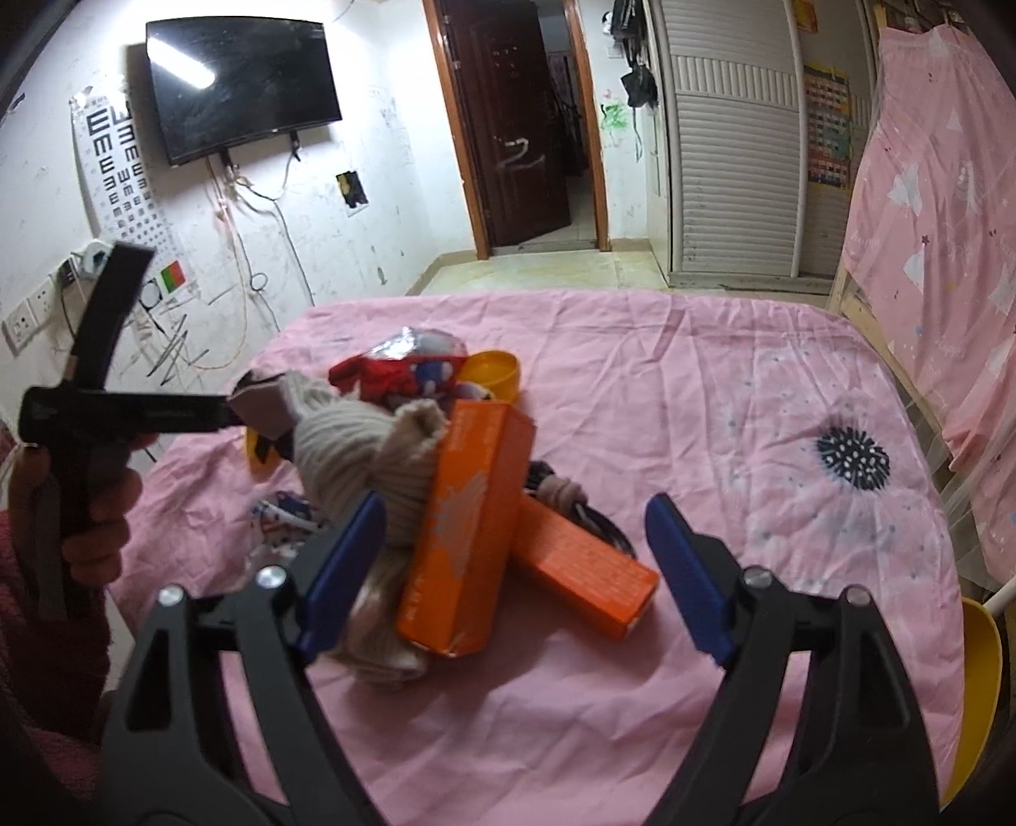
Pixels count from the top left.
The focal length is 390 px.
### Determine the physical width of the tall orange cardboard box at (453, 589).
Roughly 3.1cm.

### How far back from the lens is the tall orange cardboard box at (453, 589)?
Estimated at 11.4cm.

